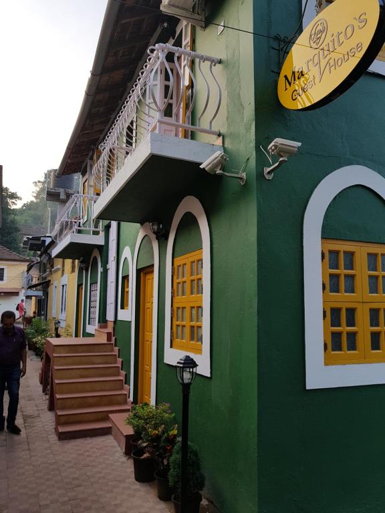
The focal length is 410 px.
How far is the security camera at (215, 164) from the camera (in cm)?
402.0
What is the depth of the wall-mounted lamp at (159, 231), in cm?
614.3
